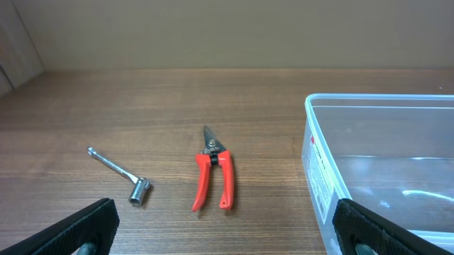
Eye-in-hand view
Query: Would someone who claims the container seen at (x=377, y=156) lies left of the image centre be mistaken?
Result: yes
Query: If I poke the left side of the red pliers seen at (x=215, y=155), as seen in the image, does it move closer to the printed label seen at (x=323, y=181)?
Result: yes
Query: Should a person facing the camera turn left to look at the container seen at (x=377, y=156)?
Result: yes
Query: A hand reaching in from which edge of the photo is less likely to knock the printed label seen at (x=323, y=181), right or left?
Result: left
